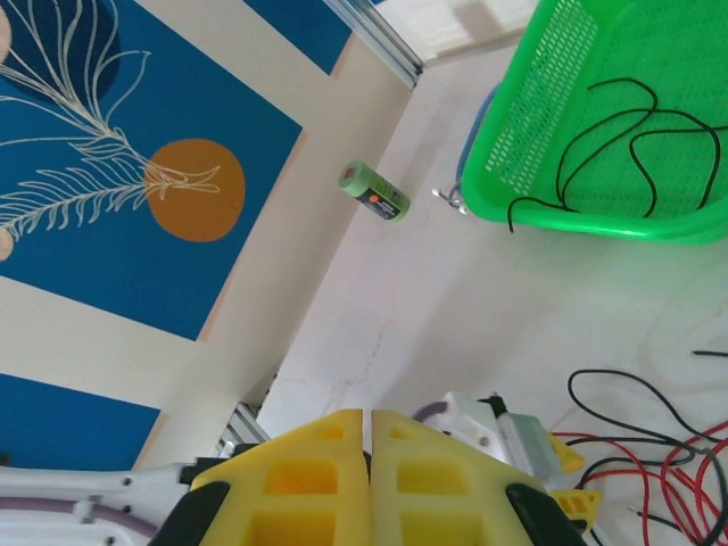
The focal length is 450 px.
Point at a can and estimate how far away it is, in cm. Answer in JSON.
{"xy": [360, 181], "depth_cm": 63.7}
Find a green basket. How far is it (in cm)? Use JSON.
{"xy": [668, 44], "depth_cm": 47.9}
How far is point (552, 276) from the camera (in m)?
0.473
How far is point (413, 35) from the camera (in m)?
0.821
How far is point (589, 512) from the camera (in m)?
0.295
